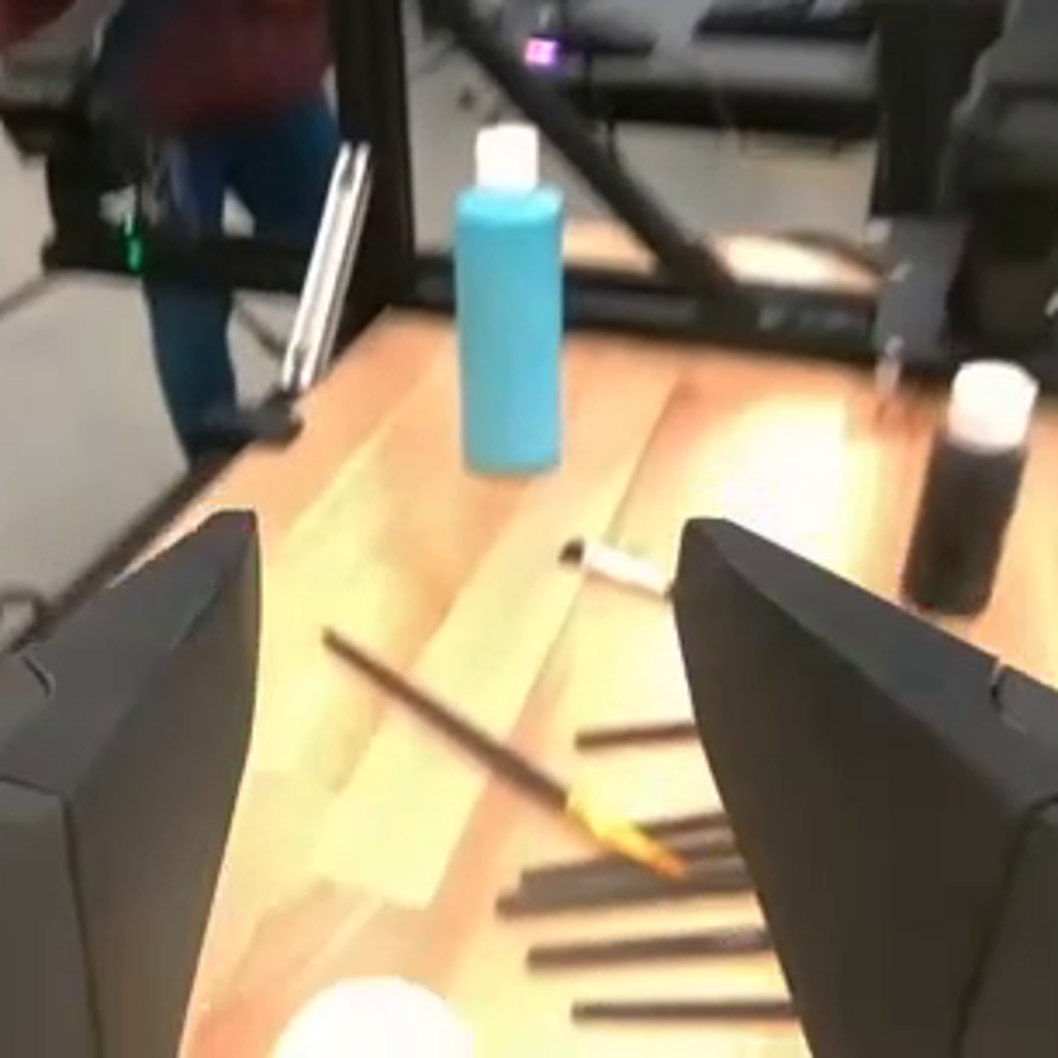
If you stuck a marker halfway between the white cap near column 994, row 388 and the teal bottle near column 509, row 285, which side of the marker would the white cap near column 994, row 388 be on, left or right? right
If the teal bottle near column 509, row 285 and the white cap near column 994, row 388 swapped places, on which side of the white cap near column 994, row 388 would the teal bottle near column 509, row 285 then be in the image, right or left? right
